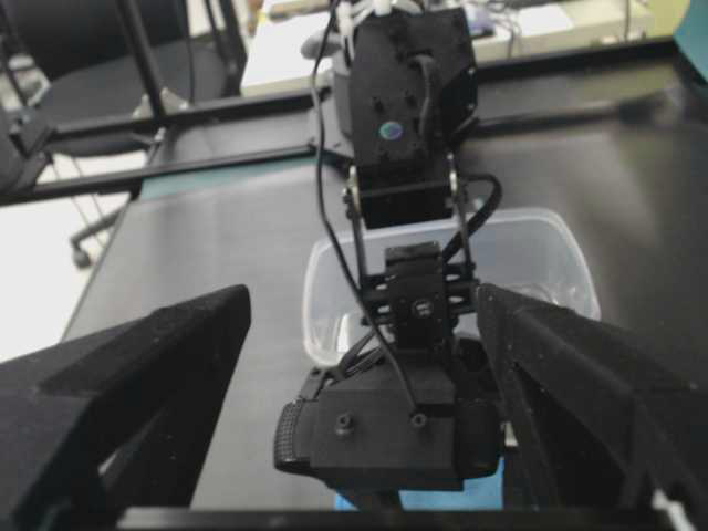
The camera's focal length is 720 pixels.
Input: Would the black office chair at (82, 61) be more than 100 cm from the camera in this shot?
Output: Yep
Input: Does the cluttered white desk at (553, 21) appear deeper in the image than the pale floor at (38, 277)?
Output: Nope
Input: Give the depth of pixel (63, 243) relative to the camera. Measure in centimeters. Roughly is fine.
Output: 197 cm
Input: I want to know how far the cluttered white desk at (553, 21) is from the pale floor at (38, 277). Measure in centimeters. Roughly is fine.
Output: 143 cm
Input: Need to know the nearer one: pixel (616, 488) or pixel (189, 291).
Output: Pixel (616, 488)
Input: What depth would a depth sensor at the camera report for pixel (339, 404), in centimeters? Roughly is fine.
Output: 28 cm
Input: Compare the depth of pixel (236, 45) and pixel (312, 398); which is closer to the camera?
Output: Pixel (312, 398)
